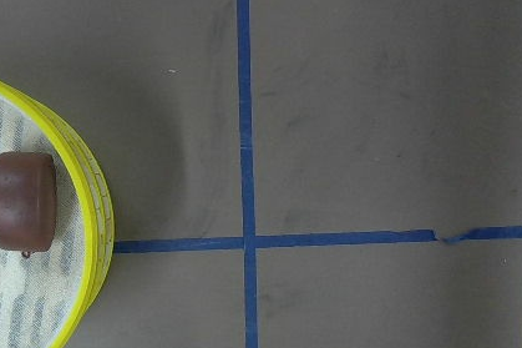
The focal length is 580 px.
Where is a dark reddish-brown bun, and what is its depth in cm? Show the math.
Location: (24, 200)
Edges: (22, 152), (22, 252)
Size in pixels = 252 − 152 = 100 px
Physical size ≈ 6.2 cm
Depth = focal length × physical size ÷ size in pixels = 580 × 6.2 ÷ 100 = 36.0 cm
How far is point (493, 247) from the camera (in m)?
0.476
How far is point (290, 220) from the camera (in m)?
0.472
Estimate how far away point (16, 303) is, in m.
0.386
